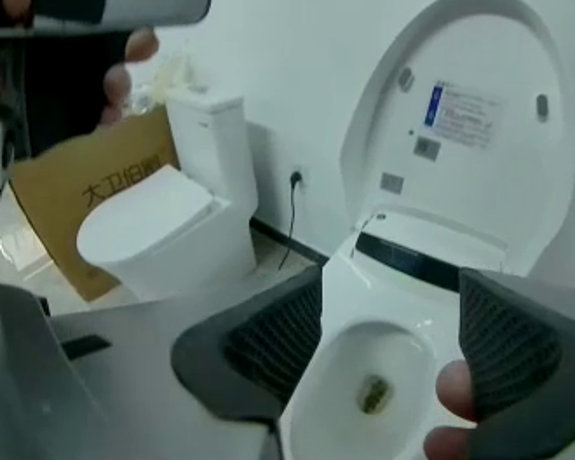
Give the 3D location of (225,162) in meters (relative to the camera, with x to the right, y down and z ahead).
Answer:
(-0.203, -0.204, 0.868)

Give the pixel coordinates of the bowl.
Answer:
(368, 392)

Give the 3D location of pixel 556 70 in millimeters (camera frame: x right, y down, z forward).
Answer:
(410, -229, 213)

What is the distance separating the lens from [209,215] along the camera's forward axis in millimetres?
925

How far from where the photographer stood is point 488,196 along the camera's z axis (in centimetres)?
40.0

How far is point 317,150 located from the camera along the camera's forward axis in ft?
2.657

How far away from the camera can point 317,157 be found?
829 mm

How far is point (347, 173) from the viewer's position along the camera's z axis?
546 mm

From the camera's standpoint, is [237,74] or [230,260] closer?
[237,74]

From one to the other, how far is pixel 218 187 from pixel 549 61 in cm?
98.7

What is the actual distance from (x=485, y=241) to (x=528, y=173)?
17.2cm

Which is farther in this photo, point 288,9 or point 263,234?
point 263,234

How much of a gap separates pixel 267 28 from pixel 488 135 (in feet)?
2.312

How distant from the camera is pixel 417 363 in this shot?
0.615m

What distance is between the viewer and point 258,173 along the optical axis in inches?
44.89

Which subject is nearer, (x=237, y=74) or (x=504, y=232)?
(x=504, y=232)

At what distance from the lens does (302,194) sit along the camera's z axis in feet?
3.289

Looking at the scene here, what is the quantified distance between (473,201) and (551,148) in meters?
0.182
